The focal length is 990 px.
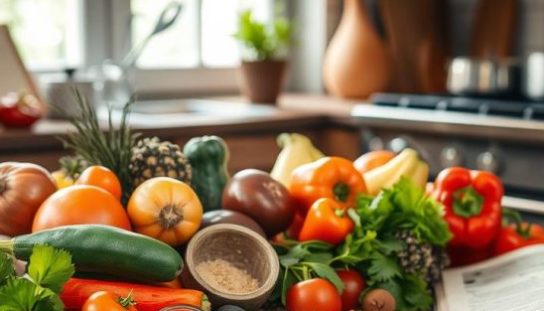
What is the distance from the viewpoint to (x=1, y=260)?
1.13 m

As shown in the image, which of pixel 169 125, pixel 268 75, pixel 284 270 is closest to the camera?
pixel 284 270

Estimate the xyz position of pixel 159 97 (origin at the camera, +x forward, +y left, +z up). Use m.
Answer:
(3.71, 0.42, 0.21)

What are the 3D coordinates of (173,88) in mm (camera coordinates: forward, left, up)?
(3738, 370, 249)

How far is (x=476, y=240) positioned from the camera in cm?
158

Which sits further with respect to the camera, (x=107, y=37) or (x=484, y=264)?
(x=107, y=37)

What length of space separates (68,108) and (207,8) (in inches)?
36.7

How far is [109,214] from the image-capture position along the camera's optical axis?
50.3 inches

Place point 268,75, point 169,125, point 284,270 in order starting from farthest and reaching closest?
point 268,75 > point 169,125 > point 284,270

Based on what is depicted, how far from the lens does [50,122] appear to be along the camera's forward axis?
9.90 feet

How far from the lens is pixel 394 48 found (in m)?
3.85

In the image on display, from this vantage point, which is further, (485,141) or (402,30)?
(402,30)

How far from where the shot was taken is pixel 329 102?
3571mm

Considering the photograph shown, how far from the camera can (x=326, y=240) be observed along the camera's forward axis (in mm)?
1412

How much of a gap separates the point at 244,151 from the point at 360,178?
1602mm

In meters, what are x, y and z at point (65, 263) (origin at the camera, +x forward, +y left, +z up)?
(1.10, 0.23, -0.12)

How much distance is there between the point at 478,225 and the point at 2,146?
1.50 metres

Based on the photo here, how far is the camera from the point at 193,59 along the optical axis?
382 centimetres

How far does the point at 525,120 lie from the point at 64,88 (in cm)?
138

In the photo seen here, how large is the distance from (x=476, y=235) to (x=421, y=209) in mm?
200

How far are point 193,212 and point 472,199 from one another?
0.49m

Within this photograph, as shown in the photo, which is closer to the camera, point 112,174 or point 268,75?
point 112,174

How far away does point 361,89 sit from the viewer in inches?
144
